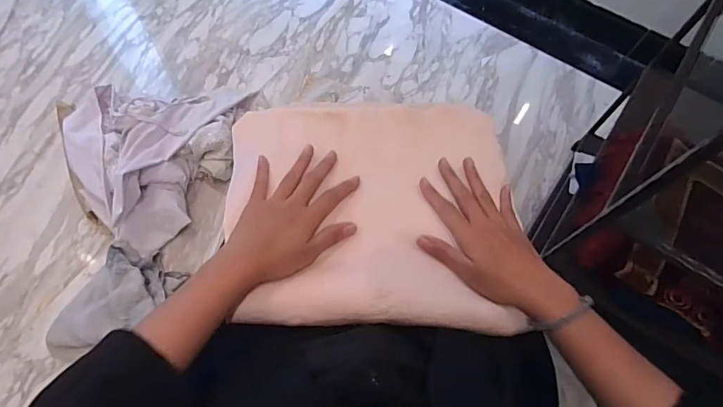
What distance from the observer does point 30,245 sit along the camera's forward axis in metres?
1.10

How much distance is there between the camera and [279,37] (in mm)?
1374

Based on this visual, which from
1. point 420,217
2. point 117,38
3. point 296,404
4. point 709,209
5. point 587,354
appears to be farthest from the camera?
point 117,38

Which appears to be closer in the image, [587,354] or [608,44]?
[587,354]

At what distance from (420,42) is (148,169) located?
2.871 feet

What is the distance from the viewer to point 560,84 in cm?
133.1

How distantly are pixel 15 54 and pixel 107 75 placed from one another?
284 mm

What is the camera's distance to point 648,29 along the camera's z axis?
1.29 meters

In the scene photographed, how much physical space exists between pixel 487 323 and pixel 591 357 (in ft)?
0.30

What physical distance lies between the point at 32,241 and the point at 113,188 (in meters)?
0.29

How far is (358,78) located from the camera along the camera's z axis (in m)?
1.33

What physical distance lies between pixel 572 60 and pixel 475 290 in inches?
50.24

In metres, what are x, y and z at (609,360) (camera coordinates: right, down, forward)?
(0.213, 0.135, 0.372)

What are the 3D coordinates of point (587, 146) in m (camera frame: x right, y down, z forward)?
(0.605, -0.152, 1.170)

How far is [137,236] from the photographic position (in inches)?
42.01

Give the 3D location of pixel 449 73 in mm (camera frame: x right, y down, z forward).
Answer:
(269, -397, 1341)

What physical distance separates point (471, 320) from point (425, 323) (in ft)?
0.15

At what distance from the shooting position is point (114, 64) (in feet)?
4.31

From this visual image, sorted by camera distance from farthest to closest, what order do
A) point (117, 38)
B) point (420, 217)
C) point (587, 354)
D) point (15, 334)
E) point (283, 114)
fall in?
point (117, 38) > point (15, 334) > point (283, 114) > point (420, 217) > point (587, 354)

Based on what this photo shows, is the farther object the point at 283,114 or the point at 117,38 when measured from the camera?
the point at 117,38

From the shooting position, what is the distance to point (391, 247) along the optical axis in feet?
1.55

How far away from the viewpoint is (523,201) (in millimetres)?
1181
